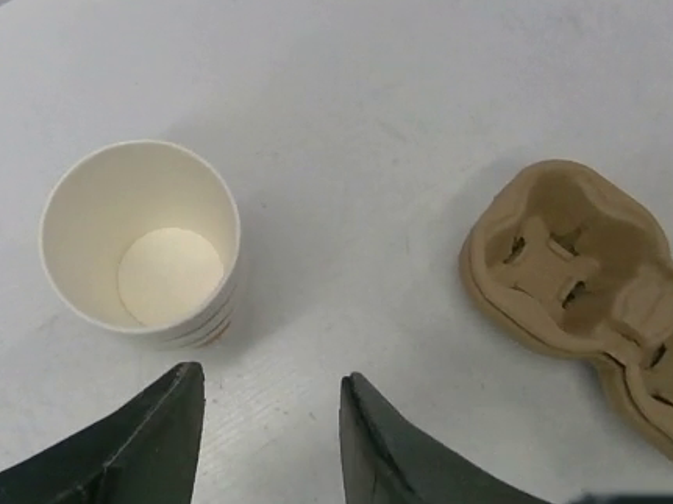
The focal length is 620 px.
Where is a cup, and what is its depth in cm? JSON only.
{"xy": [139, 225], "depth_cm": 33.2}
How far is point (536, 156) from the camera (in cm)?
43.6
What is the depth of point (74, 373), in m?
0.406
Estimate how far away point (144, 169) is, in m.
0.286
